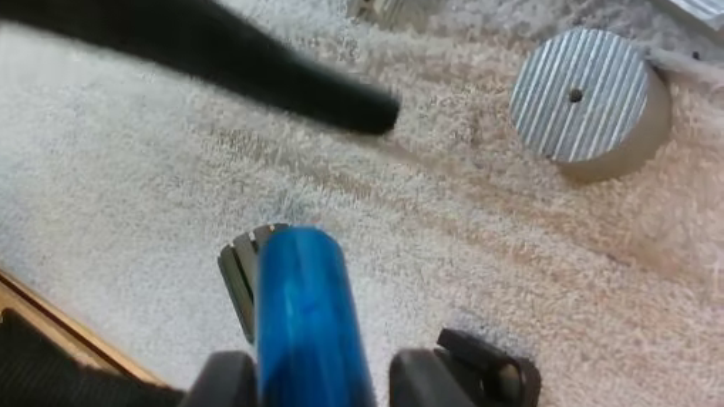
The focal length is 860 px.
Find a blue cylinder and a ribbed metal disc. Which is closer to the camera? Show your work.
Blue cylinder: at (317, 404), depth ~ 10.4 cm
Ribbed metal disc: at (589, 108), depth ~ 30.5 cm
Comparison: 10.4 < 30.5
Closer to the camera: blue cylinder
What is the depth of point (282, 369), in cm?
11.3
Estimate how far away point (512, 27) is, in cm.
36.1
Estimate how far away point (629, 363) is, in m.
0.306
